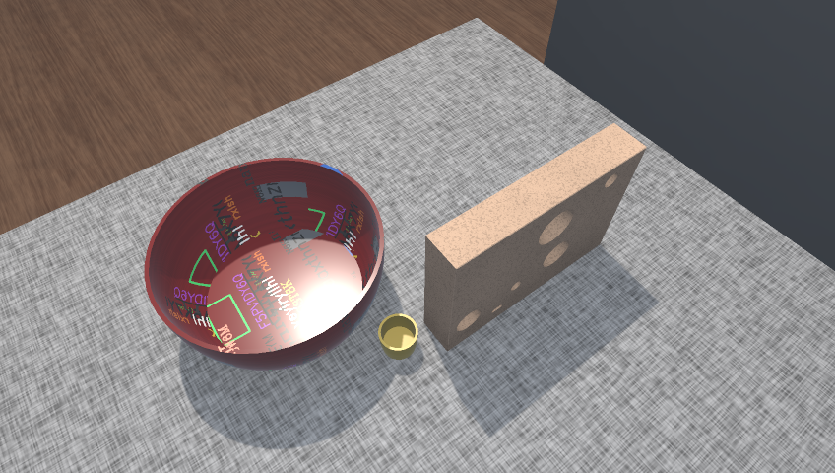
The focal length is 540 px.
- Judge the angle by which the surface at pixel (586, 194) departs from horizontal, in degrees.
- 90 deg.
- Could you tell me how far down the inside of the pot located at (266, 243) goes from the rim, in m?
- 0.069 metres.
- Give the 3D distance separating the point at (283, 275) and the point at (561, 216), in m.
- 0.234 metres.
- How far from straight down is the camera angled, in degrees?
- 36 deg.
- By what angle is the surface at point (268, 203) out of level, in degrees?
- 71 deg.
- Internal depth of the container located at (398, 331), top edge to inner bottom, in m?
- 0.016 metres.
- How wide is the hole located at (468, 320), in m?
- 0.023 metres.
